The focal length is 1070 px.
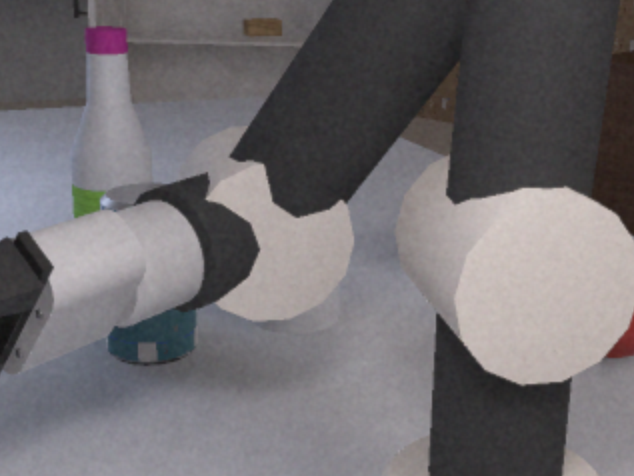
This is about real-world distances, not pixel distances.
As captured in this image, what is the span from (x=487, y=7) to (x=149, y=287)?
0.725 feet

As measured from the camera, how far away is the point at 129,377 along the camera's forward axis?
77.5 cm

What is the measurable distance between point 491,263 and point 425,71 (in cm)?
11.5

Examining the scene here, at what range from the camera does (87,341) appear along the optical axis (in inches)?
22.42

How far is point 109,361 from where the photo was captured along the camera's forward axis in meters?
0.801

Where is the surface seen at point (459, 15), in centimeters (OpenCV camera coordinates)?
(6.8, -10.7, 51.3)

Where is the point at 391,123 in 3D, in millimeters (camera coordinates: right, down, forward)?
(39, -60, 561)

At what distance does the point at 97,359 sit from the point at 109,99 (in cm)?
19.2

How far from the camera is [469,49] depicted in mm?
496

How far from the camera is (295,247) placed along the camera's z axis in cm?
60.8

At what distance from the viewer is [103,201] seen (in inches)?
30.43

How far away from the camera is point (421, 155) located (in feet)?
4.771

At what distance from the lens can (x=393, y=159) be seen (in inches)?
56.23

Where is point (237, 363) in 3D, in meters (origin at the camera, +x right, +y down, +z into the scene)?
(-0.059, 0.092, 0.799)

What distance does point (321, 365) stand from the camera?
797 mm
